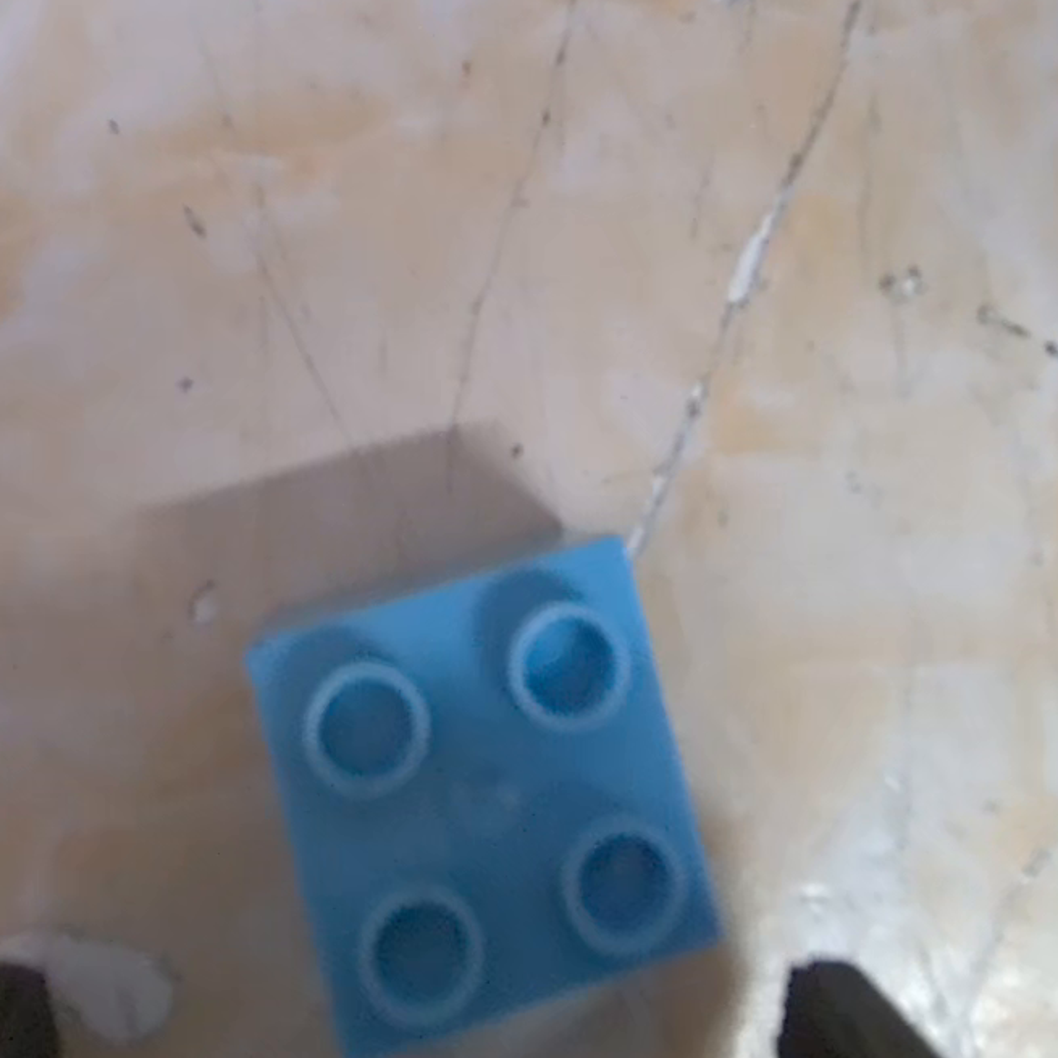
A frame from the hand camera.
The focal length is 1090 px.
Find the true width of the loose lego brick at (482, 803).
Roughly 3.1 cm.
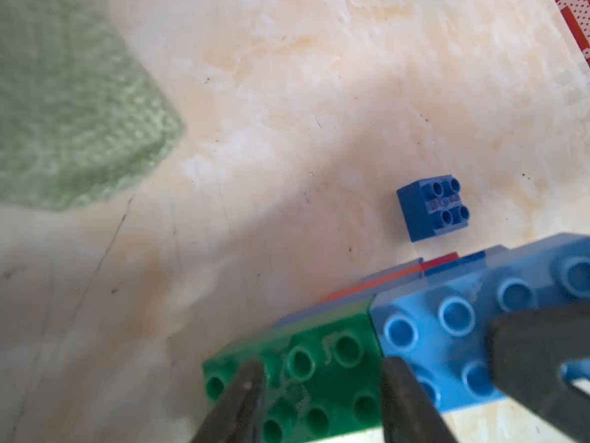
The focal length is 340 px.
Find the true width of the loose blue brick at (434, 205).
Roughly 3.6 cm.
